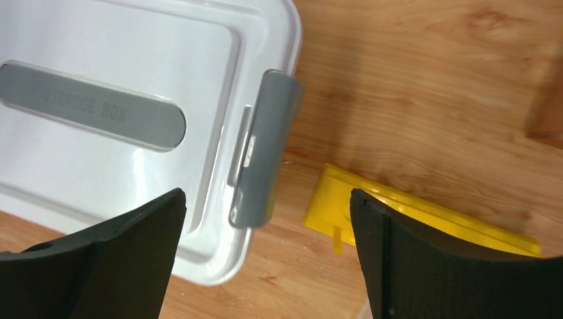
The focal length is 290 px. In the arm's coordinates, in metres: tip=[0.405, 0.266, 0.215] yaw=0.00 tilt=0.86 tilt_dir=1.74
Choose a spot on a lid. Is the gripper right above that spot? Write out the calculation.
Lid: pixel (137, 117)
Going straight down, the gripper lands at: (306, 170)
Gap right in the picture ≈ -0.103 m
Gap up in the picture ≈ 0.046 m
Picture right, in the arm's axes = (cos(yaw), sin(yaw)) = (cos(0.00), sin(0.00)) = (1.000, 0.000)
Picture up, in the arm's axes = (-sin(yaw), cos(yaw)) = (0.000, 1.000)
Move = gap right · picture right + gap up · picture up = -0.103 · (1.000, 0.000) + 0.046 · (0.000, 1.000) = (-0.103, 0.046) m
Target = tip + move = (0.405, 0.266) + (-0.103, 0.046) = (0.302, 0.312) m
Length of the move = √((-0.103)² + 0.046²) = 0.113 m
Lined up (within 0.02 m)? 0.113 ≥ 0.02, so no
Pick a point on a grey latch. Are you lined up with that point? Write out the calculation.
Grey latch: pixel (280, 93)
Going straight down, the gripper lands at: (306, 170)
Gap right in the picture ≈ 0.000 m
Gap up in the picture ≈ 0.059 m
Picture right, in the arm's axes = (cos(yaw), sin(yaw)) = (cos(0.00), sin(0.00)) = (1.000, 0.000)
Picture up, in the arm's axes = (-sin(yaw), cos(yaw)) = (0.000, 1.000)
Move = gap right · picture right + gap up · picture up = 0.000 · (1.000, 0.000) + 0.059 · (0.000, 1.000) = (0.000, 0.059) m
Target = tip + move = (0.405, 0.266) + (0.000, 0.059) = (0.405, 0.325) m
Length of the move = √(0.000² + 0.059²) = 0.059 m
Lined up (within 0.02 m)? 0.059 ≥ 0.02, so no
